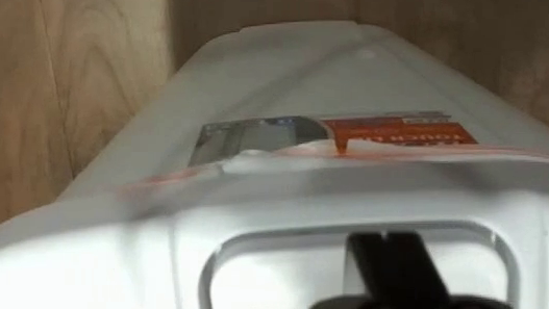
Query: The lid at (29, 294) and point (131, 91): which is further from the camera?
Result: The more distant is point (131, 91).
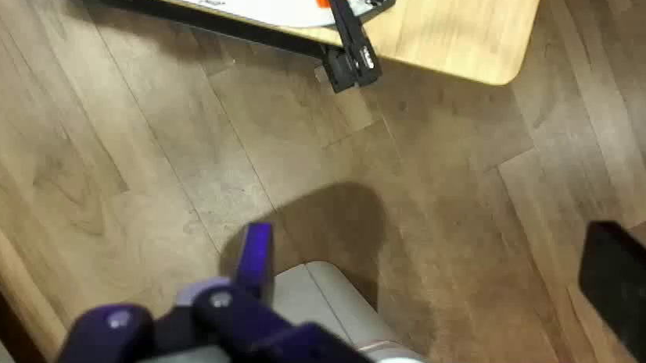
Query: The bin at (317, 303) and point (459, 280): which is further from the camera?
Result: The more distant is point (459, 280).
